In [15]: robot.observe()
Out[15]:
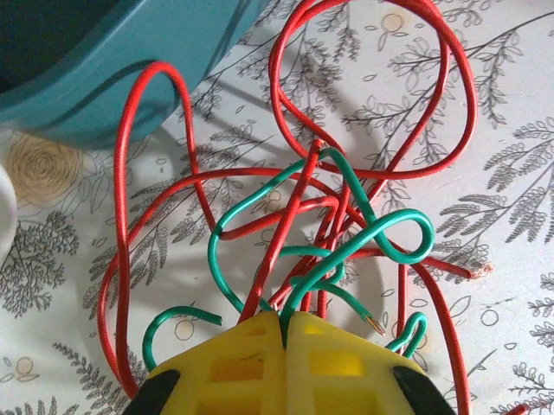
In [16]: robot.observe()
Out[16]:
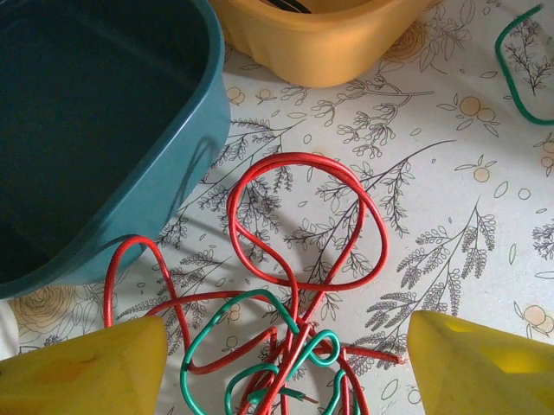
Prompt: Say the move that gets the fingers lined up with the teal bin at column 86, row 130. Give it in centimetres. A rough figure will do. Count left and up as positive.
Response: [+13, +2]

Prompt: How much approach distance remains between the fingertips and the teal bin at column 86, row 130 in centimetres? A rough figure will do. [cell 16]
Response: 14

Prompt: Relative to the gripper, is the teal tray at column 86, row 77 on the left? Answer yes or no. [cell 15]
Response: yes

